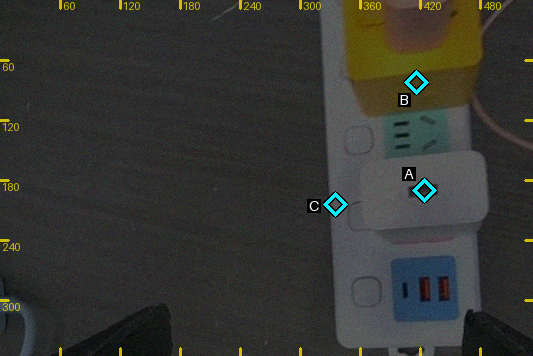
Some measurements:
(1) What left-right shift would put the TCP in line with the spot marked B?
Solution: right 4.4 centimeters
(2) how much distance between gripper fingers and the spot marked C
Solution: 15.9 centimeters
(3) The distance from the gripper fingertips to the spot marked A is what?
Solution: 10.8 centimeters
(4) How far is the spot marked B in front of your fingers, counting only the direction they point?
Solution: 13.7 centimeters
